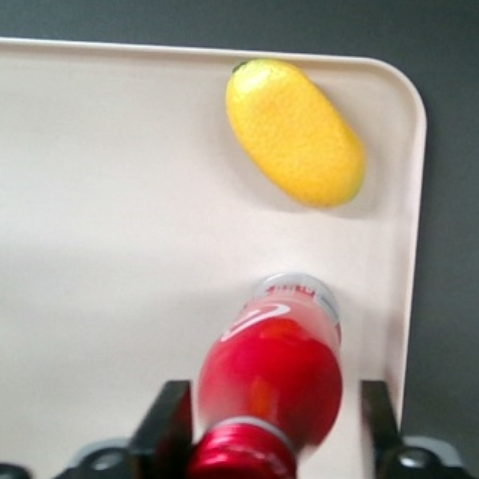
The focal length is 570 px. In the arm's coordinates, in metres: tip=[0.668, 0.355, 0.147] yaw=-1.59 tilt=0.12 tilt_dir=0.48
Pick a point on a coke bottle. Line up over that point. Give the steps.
Coke bottle: at (268, 391)
Spot straight below the gripper: (268, 409)
Error right in the image ≈ 0.000 m
Error up in the image ≈ 0.005 m
Image right, in the arm's axes = (cos(yaw), sin(yaw)) = (cos(-1.59), sin(-1.59)) = (-0.019, -1.000)
Image up, in the arm's axes = (-sin(yaw), cos(yaw)) = (1.000, -0.019)
Move = error right * image right + error up * image up = 0.000 * (-0.019, -1.000) + 0.005 * (1.000, -0.019) = (0.005, 0.000) m
Target = tip + move = (0.668, 0.355) + (0.005, 0.000) = (0.673, 0.355) m
Distance to move = sqrt(0.005^2 + 0.000^2) = 0.005 m
Lined up already (within 0.02 m)? 0.005 < 0.02, so yes
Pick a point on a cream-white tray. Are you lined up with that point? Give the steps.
Cream-white tray: at (46, 228)
Spot straight below the gripper: (268, 409)
Error right in the image ≈ -0.146 m
Error up in the image ≈ 0.044 m
Image right, in the arm's axes = (cos(yaw), sin(yaw)) = (cos(-1.59), sin(-1.59)) = (-0.019, -1.000)
Image up, in the arm's axes = (-sin(yaw), cos(yaw)) = (1.000, -0.019)
Move = error right * image right + error up * image up = -0.146 * (-0.019, -1.000) + 0.044 * (1.000, -0.019) = (0.047, 0.145) m
Target = tip + move = (0.668, 0.355) + (0.047, 0.145) = (0.715, 0.500) m
Distance to move = sqrt(0.047^2 + 0.145^2) = 0.152 m
Lined up (within 0.02 m)? 0.152 >= 0.02, so no
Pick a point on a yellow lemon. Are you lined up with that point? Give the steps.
Yellow lemon: at (294, 133)
Spot straight below the gripper: (268, 409)
Error right in the image ≈ -0.001 m
Error up in the image ≈ 0.088 m
Image right, in the arm's axes = (cos(yaw), sin(yaw)) = (cos(-1.59), sin(-1.59)) = (-0.019, -1.000)
Image up, in the arm's axes = (-sin(yaw), cos(yaw)) = (1.000, -0.019)
Move = error right * image right + error up * image up = -0.001 * (-0.019, -1.000) + 0.088 * (1.000, -0.019) = (0.088, -0.001) m
Target = tip + move = (0.668, 0.355) + (0.088, -0.001) = (0.756, 0.354) m
Distance to move = sqrt(0.088^2 + (-0.001)^2) = 0.088 m
Lined up (within 0.02 m)? 0.088 >= 0.02, so no
